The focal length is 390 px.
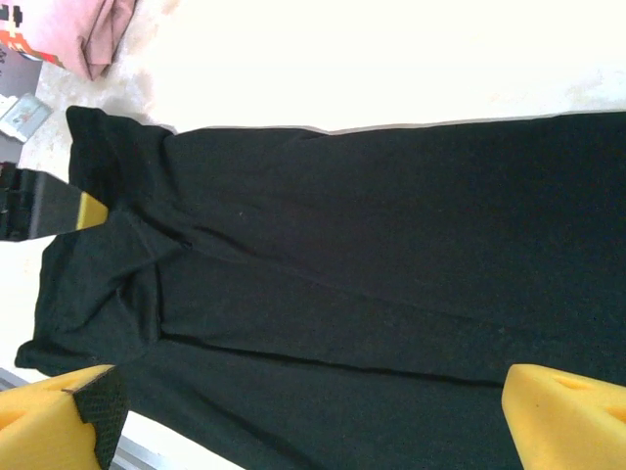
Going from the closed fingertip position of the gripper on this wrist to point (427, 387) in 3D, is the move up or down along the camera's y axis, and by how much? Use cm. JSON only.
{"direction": "down", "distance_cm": 5.8}

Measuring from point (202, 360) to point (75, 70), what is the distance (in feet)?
1.46

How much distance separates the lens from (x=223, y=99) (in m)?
0.39

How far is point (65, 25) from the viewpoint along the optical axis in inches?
19.54

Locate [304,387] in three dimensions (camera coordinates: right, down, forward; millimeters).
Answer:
(-6, 110, 286)

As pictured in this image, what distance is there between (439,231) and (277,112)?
18.8 cm

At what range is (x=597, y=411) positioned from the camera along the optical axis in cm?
6.7

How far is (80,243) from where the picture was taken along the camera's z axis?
18.63 inches

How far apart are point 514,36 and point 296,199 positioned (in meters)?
0.19

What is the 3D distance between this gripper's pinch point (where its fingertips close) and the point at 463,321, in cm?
17.2

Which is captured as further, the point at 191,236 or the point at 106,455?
the point at 191,236

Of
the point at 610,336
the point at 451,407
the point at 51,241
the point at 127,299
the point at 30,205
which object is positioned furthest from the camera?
the point at 51,241

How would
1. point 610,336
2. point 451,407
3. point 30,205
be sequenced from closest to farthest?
point 610,336 < point 451,407 < point 30,205

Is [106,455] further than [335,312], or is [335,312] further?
[335,312]

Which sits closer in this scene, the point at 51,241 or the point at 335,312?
the point at 335,312

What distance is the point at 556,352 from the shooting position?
0.689ft

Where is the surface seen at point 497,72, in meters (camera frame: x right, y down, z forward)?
(0.122, -0.110, 0.253)

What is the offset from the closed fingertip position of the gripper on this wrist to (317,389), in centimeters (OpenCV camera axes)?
(0.2, 7.4, 18.7)

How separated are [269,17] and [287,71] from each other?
0.242 ft

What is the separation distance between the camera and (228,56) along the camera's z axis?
15.85 inches

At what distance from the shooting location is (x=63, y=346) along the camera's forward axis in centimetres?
46.6

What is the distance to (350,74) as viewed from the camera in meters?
0.32

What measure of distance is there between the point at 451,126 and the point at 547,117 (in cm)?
5.7

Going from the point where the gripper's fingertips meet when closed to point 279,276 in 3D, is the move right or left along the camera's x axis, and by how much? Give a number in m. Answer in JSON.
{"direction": "left", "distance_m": 0.028}

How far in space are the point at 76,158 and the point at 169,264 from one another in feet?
0.76

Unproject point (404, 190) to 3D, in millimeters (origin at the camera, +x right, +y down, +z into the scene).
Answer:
(65, -35, 273)

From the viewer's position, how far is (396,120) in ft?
0.94
